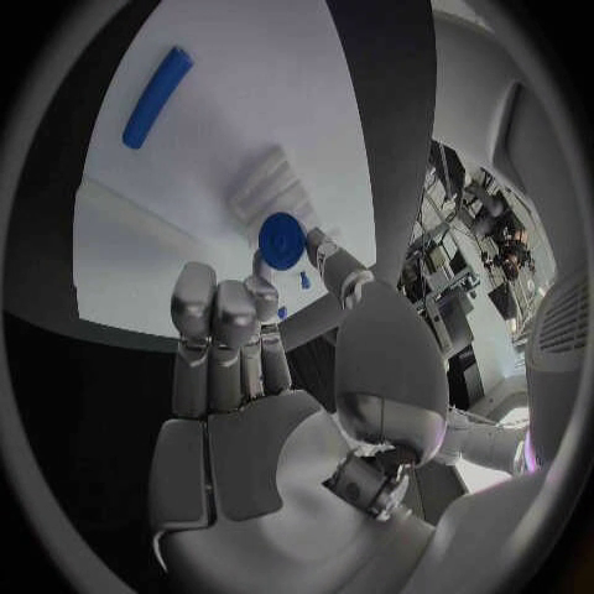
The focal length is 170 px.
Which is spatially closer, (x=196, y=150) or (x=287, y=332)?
(x=196, y=150)

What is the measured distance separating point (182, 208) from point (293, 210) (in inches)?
3.86

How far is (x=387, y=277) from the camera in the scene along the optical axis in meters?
0.414

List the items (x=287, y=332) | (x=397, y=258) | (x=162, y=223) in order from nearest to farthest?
(x=162, y=223)
(x=397, y=258)
(x=287, y=332)

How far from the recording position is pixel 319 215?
0.166 m

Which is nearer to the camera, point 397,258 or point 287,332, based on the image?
point 397,258

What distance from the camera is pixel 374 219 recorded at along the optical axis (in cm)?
20.1

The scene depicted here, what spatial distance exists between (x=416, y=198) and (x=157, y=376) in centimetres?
61.7

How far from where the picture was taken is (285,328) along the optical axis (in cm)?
46.4

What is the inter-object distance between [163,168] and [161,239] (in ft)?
0.192

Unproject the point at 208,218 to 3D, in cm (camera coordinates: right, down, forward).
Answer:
(-7.3, -5.4, 12.7)

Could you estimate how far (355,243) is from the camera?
0.226 meters

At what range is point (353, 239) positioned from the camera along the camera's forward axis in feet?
0.715

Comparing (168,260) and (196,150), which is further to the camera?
(168,260)

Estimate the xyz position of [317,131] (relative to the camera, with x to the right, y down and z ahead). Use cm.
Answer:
(1.8, -9.6, 9.7)

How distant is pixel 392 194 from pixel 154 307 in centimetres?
34.4

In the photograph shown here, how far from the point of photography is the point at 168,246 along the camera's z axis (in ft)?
0.428

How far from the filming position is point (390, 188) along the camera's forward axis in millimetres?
162

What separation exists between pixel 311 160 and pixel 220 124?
0.071 meters

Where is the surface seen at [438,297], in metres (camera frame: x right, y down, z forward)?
(1.140, 0.008, 1.003)

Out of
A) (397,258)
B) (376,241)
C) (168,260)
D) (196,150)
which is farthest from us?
(397,258)

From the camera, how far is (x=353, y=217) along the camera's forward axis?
0.181m

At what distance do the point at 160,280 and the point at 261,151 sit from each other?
0.523ft
